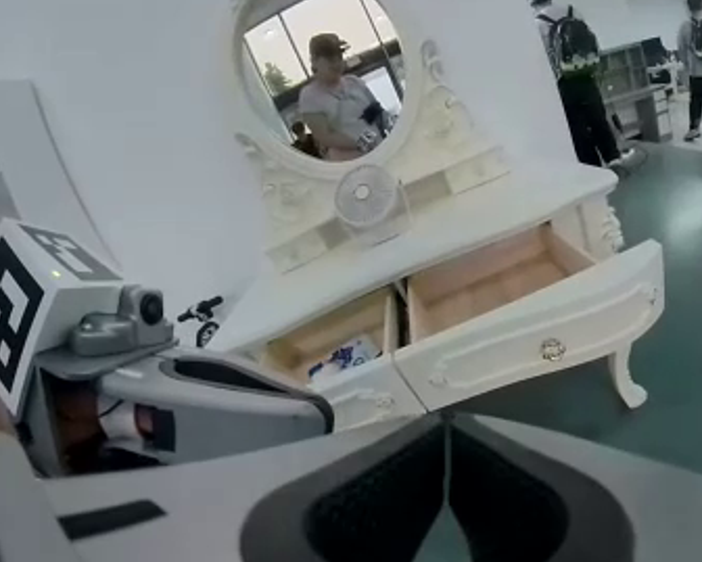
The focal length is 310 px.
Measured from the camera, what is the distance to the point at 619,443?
2.112ft

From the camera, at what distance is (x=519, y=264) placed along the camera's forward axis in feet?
1.966

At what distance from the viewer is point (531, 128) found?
783mm

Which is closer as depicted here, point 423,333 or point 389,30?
point 423,333

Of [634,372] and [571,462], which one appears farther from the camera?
[634,372]

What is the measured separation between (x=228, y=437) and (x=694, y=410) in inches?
45.25

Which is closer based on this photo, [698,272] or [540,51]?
[540,51]

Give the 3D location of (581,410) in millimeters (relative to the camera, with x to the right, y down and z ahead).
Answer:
(722, 448, 807)

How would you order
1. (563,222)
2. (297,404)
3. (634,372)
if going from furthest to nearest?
(634,372)
(563,222)
(297,404)

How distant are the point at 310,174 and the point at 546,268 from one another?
2.273 feet

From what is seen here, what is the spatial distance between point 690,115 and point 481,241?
164.59 inches

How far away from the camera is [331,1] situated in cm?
75.8

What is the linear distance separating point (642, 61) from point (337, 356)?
4.700 m

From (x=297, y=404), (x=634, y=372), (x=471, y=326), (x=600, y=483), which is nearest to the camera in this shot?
(x=600, y=483)

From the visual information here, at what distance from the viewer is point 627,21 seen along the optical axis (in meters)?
2.146

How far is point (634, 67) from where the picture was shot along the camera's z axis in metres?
2.297

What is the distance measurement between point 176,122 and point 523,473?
1184 mm

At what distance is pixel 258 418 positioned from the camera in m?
0.139

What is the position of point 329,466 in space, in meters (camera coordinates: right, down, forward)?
(-0.008, 0.047, 0.077)

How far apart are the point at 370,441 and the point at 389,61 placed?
98.8 cm

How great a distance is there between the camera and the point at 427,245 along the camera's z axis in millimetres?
601

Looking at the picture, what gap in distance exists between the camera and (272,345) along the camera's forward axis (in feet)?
2.426

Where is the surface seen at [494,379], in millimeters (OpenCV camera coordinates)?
(193, 142, 400)
